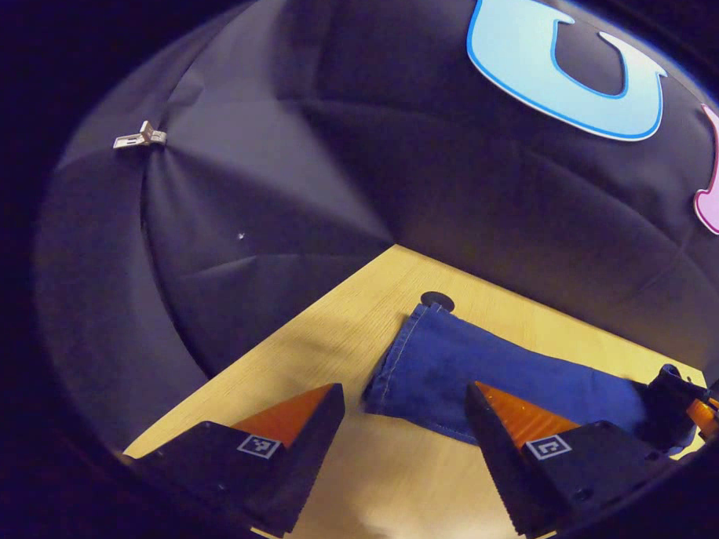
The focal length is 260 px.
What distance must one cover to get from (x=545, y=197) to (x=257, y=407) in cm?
45.2

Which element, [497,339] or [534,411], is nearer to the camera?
[534,411]

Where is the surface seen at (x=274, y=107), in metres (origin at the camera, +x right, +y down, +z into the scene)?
(-0.171, -0.327, 0.344)

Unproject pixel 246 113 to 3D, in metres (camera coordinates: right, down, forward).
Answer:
(-0.216, -0.307, 0.328)

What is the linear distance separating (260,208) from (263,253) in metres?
0.109

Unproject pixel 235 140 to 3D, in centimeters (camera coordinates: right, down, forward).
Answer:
(-23.0, -25.1, 34.7)

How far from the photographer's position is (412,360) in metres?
0.266

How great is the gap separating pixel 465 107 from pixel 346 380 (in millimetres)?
401

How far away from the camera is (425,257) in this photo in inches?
19.25

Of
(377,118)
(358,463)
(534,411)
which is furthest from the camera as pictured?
(377,118)

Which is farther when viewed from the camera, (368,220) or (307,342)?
(368,220)

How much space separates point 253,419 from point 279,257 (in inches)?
17.30

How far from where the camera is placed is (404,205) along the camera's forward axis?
1.388 feet

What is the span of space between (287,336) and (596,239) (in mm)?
456

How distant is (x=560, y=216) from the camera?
0.264 m

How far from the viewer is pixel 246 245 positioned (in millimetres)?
470

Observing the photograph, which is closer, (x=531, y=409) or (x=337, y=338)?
(x=531, y=409)

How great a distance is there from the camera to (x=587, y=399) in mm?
186

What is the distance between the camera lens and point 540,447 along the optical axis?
0.051 metres

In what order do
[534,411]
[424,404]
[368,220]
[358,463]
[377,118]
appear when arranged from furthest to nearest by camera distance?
[368,220]
[377,118]
[424,404]
[358,463]
[534,411]

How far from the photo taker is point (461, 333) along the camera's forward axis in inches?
11.84

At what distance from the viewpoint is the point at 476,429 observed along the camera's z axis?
0.102 meters

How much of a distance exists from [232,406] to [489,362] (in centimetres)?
30.3
